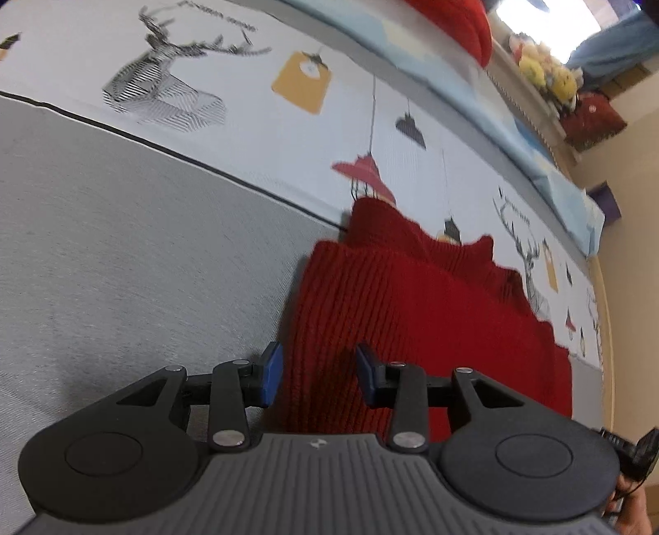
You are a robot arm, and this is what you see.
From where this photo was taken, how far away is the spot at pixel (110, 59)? 7.5 inches.
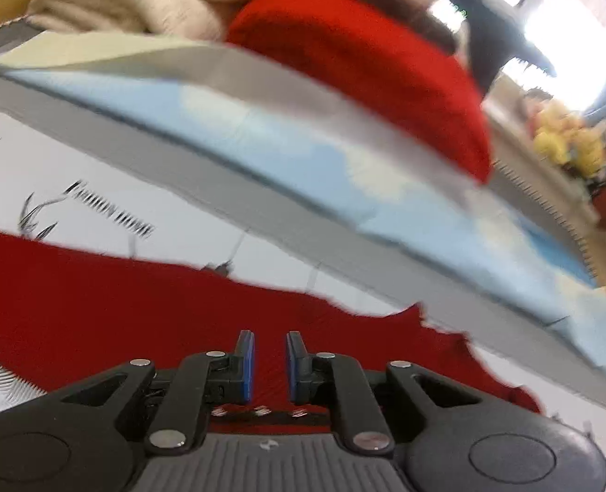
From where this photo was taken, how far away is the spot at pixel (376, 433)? 2.5 inches.
